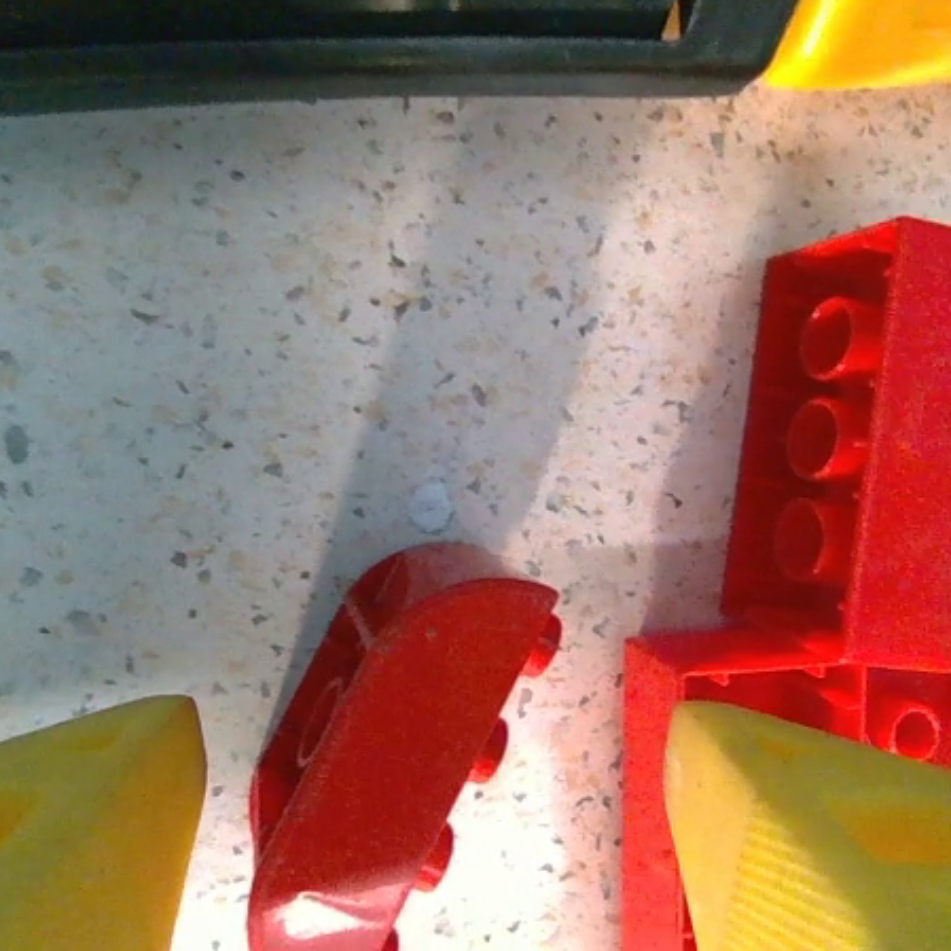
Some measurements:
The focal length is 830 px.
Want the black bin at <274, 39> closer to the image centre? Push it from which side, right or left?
left
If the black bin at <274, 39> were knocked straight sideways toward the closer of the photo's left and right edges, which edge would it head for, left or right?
left
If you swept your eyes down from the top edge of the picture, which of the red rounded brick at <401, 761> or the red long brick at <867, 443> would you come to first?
the red long brick
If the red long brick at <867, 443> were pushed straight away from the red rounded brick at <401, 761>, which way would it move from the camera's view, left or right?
right
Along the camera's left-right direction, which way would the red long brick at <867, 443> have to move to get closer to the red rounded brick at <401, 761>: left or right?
left
